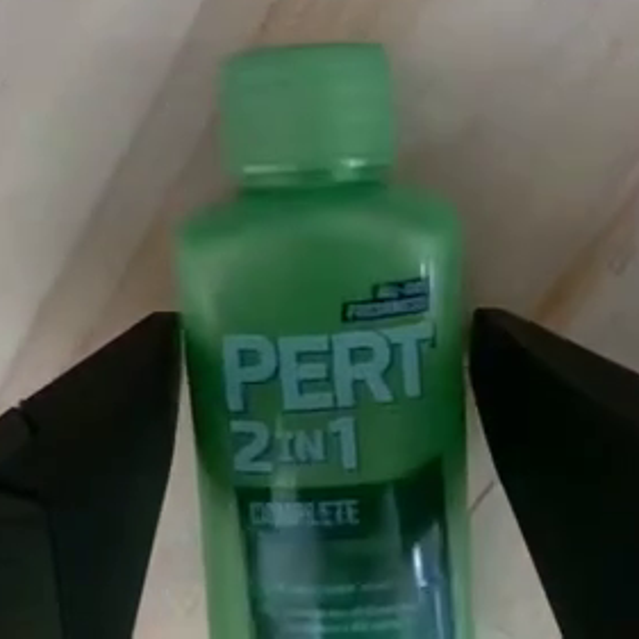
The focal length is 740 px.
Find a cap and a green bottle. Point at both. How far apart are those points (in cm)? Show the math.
Cap: at (308, 119), depth: about 9.0 cm
Green bottle: at (324, 260), depth: about 8.7 cm
Difference across the image: about 1.7 cm
Depth difference = 9.0 - 8.7 = 0.3 cm
Distance = sqrt(difference across the image^2 + depth difference^2) = sqrt(1.7^2 + 0.3^2) = 1.7 cm
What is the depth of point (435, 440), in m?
0.091
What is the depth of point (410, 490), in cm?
9.0
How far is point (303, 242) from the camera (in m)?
0.087
